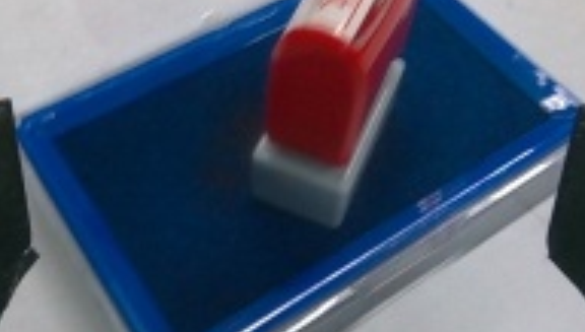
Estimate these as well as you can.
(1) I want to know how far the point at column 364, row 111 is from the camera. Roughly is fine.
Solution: 5 inches
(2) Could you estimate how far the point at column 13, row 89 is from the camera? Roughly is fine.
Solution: 8 inches
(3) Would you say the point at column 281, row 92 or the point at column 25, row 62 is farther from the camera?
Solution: the point at column 25, row 62
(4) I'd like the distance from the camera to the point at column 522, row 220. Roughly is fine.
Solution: 7 inches
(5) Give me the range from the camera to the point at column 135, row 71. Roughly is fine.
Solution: 7 inches
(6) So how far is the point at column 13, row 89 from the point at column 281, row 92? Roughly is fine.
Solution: 4 inches
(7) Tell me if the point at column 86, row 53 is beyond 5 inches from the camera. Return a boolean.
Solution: true
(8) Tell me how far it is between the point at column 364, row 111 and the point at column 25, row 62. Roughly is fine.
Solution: 5 inches
